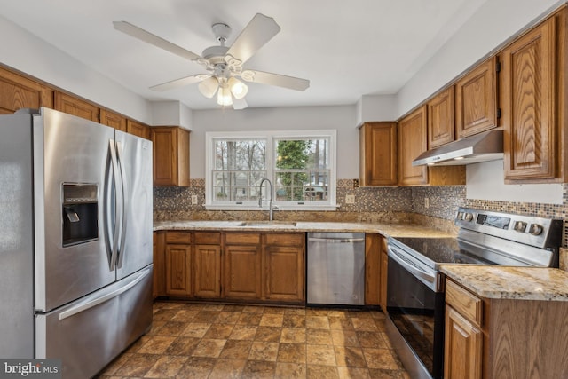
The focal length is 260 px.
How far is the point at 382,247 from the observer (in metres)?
2.70

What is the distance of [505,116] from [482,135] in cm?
14

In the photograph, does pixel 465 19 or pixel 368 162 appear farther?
pixel 368 162

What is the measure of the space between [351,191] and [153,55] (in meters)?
2.61

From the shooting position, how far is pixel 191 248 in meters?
2.95

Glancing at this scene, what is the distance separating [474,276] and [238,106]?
7.17 feet

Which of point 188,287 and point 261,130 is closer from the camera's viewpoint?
point 188,287

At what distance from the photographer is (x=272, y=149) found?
3.56 m

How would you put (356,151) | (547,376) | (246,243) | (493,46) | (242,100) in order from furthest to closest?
1. (356,151)
2. (246,243)
3. (242,100)
4. (493,46)
5. (547,376)

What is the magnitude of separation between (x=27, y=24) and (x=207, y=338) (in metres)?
2.69

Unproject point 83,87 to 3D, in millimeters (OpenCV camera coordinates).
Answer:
(-1795, -915, 2322)

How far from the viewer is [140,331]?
2.19 metres

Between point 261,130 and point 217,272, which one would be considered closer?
point 217,272

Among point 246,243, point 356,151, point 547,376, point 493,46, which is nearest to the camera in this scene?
point 547,376

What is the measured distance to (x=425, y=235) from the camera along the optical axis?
7.70 ft

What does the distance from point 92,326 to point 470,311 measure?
2191 mm

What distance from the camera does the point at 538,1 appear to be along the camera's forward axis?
1207 millimetres

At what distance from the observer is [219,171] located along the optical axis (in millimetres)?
3684

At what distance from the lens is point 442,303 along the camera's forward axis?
1.42 metres

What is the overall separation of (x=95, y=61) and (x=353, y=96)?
8.63 feet

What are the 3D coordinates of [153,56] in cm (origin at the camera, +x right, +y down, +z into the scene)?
(-109, -112, 218)

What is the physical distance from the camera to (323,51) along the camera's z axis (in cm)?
211

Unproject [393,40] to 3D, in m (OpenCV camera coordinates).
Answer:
(0.83, -1.12, 1.95)
